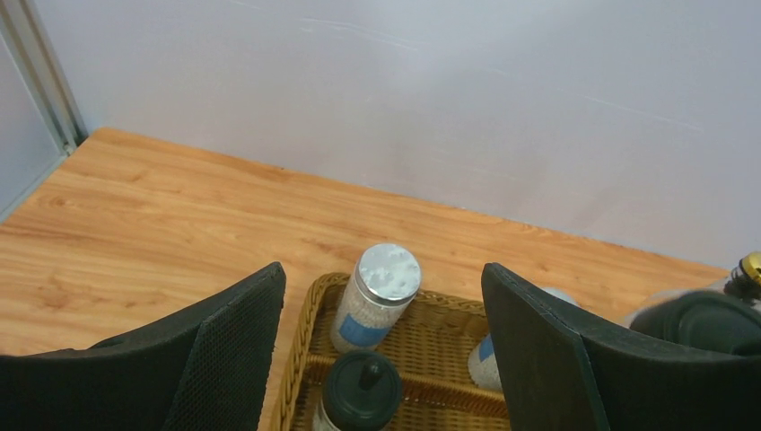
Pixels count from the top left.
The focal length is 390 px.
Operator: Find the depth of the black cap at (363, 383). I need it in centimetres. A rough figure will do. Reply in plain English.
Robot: In camera coordinates, the black cap at (363, 383) has a depth of 30 cm.
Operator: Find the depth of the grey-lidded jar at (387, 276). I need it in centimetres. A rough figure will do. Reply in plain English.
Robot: In camera coordinates, the grey-lidded jar at (387, 276) has a depth of 33 cm.
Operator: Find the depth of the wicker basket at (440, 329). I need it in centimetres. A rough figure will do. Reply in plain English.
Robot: In camera coordinates, the wicker basket at (440, 329) has a depth of 48 cm.
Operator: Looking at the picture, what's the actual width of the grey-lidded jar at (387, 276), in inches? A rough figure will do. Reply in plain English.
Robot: The grey-lidded jar at (387, 276) measures 2 in across.
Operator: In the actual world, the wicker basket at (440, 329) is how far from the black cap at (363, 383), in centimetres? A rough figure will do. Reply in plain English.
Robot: The Euclidean distance from the wicker basket at (440, 329) to the black cap at (363, 383) measures 20 cm.
